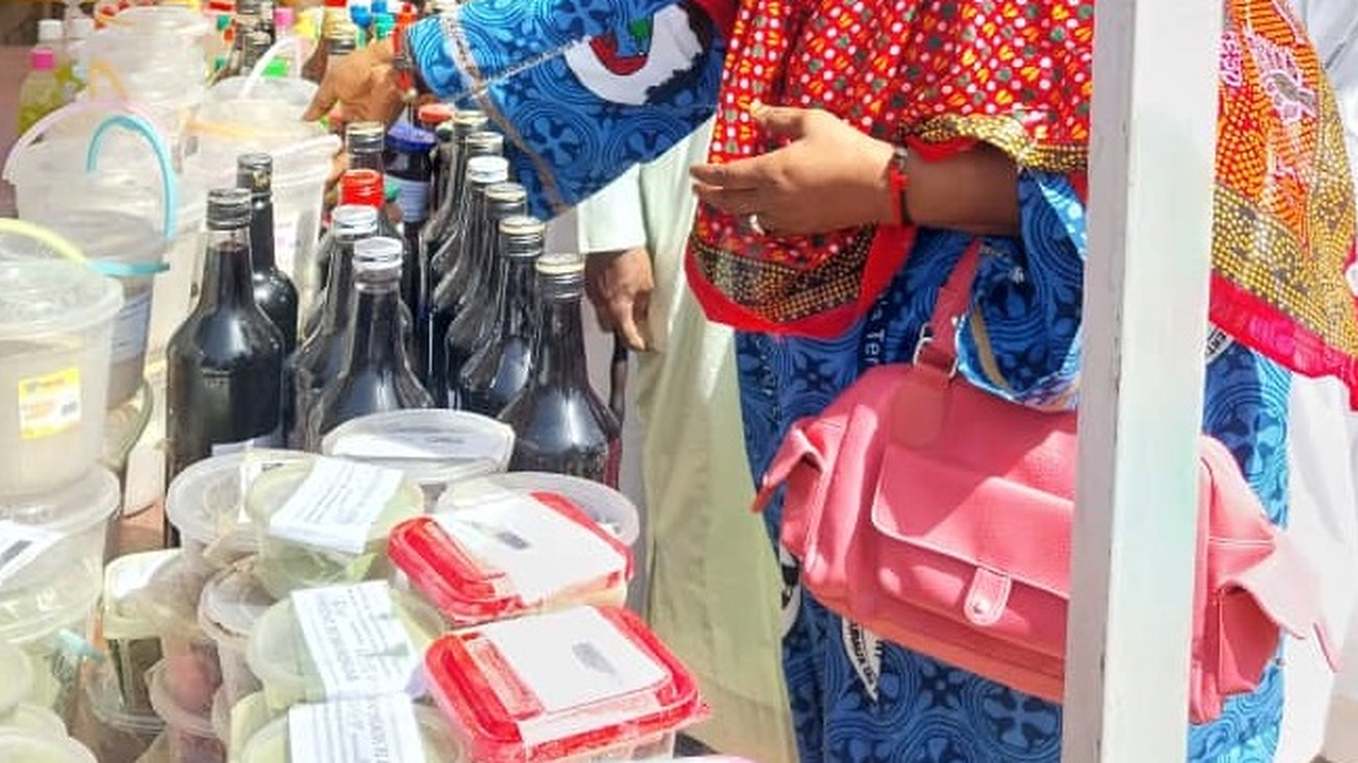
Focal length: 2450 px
Taking its longest dimension, the dark glass bottle at x=223, y=349 measures about 0.23 m.
The z-distance from the camera to the dark glass bottle at x=223, y=349 is 2.13 m.
